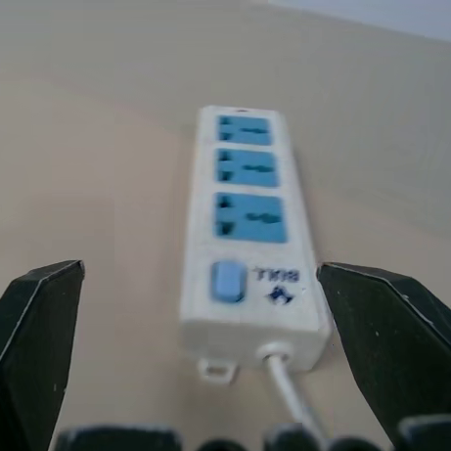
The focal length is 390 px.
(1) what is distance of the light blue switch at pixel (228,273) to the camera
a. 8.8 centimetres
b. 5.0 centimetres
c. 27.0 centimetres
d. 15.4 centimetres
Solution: d
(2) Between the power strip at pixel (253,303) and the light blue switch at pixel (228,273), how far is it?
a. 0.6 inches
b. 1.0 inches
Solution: a
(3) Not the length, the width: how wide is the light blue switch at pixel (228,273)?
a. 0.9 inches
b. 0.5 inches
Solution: b
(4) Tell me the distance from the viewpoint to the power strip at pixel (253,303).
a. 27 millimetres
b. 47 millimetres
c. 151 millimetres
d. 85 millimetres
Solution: c
